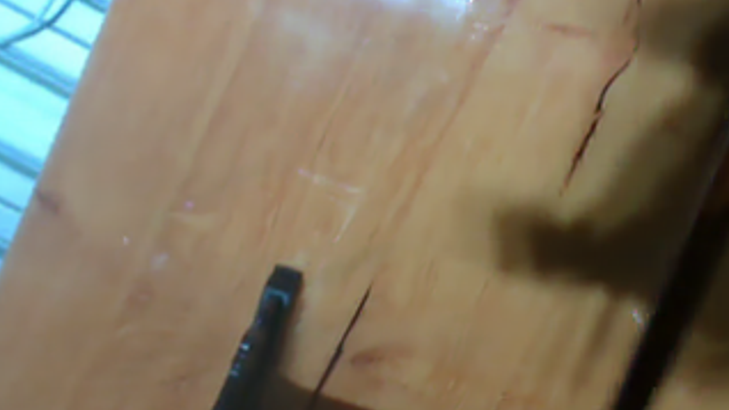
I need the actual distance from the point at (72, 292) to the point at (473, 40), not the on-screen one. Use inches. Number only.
9.1
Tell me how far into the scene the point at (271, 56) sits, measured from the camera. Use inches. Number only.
18.7
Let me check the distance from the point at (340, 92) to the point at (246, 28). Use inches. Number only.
2.0
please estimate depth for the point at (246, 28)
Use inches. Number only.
18.7
